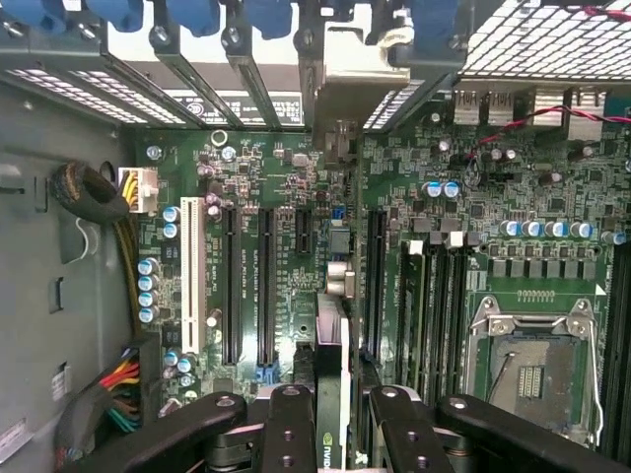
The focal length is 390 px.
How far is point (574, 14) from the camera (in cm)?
11.8
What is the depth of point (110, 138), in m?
0.203
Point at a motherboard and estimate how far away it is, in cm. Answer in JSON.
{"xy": [480, 256], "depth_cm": 22.2}
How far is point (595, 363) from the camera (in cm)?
22.8
